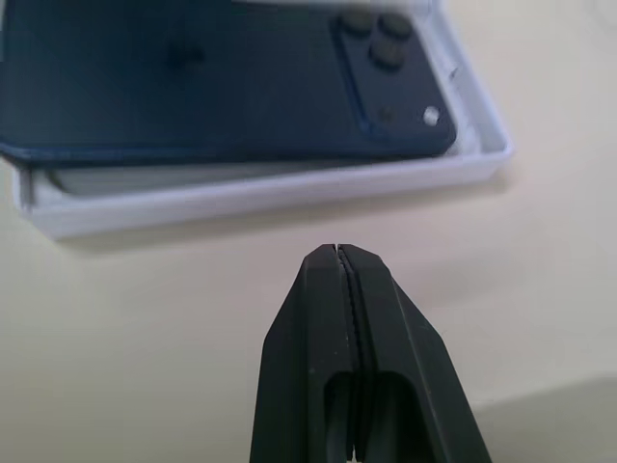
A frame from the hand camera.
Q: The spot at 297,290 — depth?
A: 7.5 cm
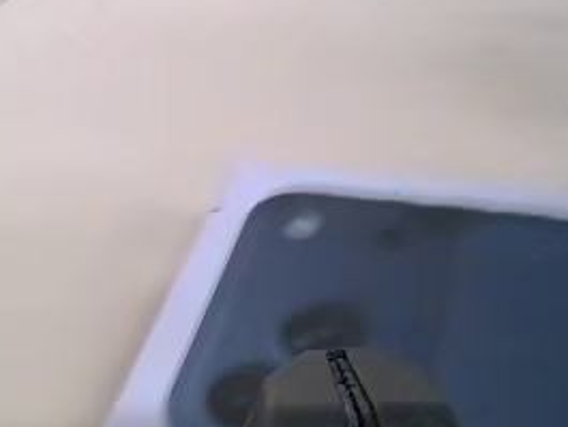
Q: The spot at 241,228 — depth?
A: 17.0 cm
